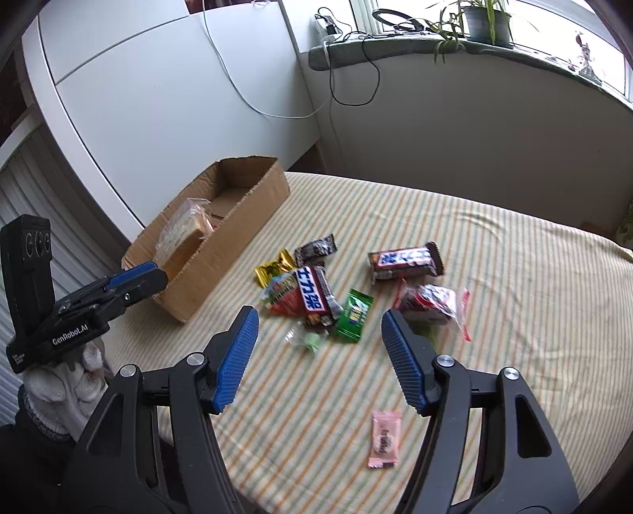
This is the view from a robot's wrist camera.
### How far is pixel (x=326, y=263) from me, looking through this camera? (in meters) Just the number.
0.271

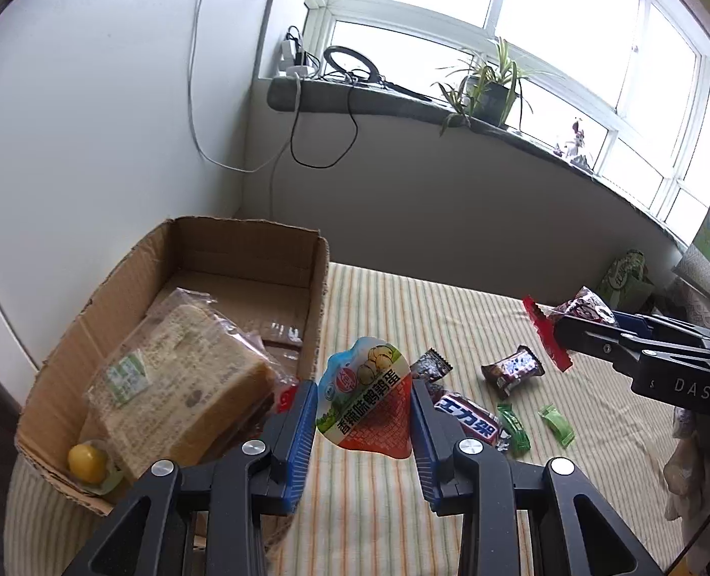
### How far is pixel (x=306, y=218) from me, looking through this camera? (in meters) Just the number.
0.717

